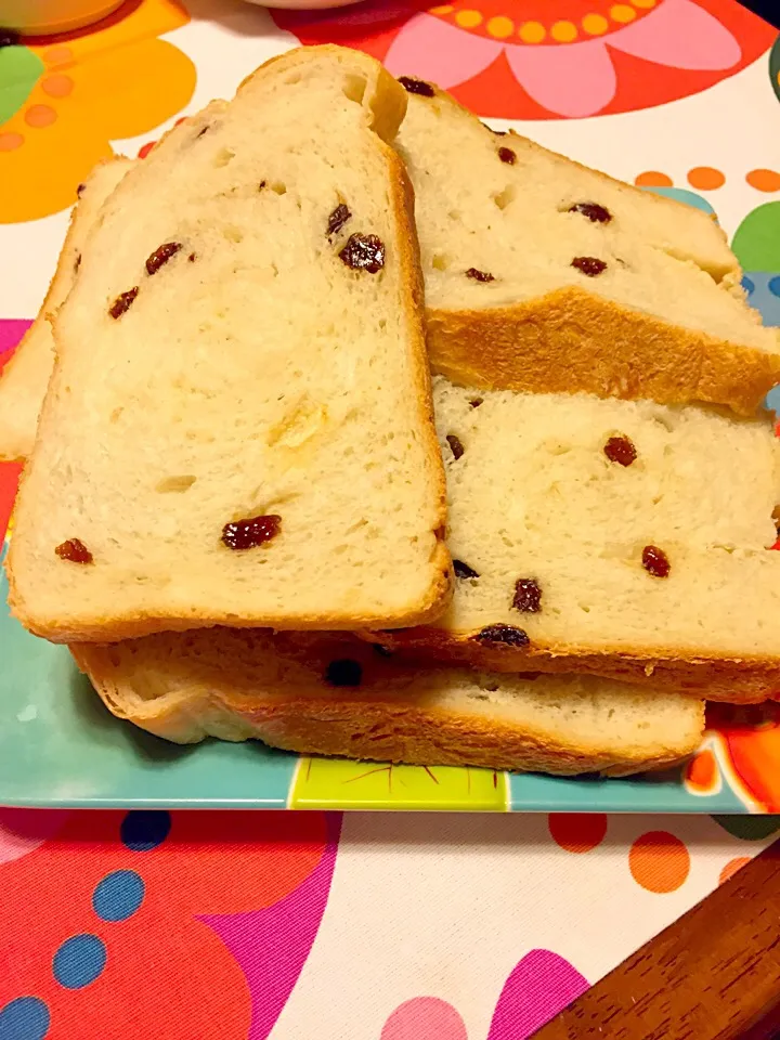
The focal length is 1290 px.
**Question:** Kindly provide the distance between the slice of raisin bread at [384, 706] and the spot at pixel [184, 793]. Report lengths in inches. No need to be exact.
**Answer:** 2 inches

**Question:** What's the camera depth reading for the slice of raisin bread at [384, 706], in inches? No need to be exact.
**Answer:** 11 inches

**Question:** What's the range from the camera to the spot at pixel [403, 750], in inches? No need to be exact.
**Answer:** 11 inches

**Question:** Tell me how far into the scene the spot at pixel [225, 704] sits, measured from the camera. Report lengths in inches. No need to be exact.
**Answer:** 11 inches

